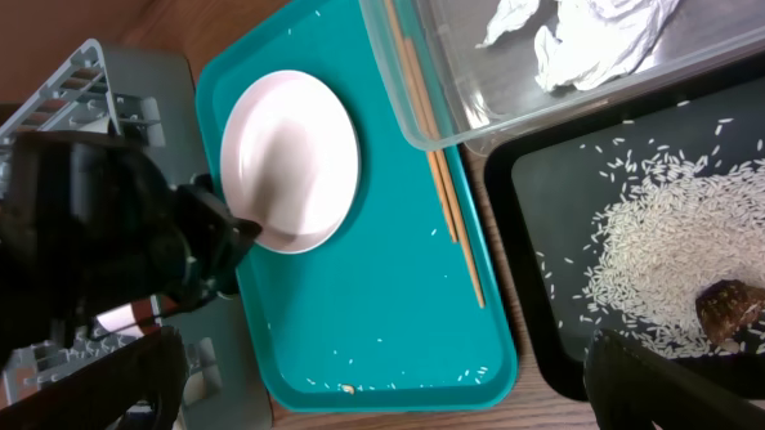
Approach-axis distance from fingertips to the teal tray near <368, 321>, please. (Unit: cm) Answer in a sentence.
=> Counting only the direction the gripper points, the teal tray near <368, 321> is ahead of the jaw tips by 25.5 cm.
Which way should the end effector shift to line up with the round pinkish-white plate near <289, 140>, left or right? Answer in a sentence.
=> The side of the gripper that the round pinkish-white plate near <289, 140> is on is the left.
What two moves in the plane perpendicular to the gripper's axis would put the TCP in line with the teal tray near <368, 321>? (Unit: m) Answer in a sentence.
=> The in-plane displacement from the gripper axis to the teal tray near <368, 321> amounts to 0.017 m left and 0.214 m down.
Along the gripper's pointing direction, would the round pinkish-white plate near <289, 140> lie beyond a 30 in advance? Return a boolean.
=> False
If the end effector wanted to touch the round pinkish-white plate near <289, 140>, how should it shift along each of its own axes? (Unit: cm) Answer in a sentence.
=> The fingertips will meet the round pinkish-white plate near <289, 140> after a gripper-frame move of 10.5 cm left, 6.1 cm down and 36.2 cm forward.
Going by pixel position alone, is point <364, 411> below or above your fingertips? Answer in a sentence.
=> Point <364, 411> appears below the fingertips in the camera image.
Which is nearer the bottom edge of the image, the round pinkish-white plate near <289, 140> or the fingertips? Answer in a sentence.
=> The fingertips are closer to the bottom edge than the round pinkish-white plate near <289, 140>.
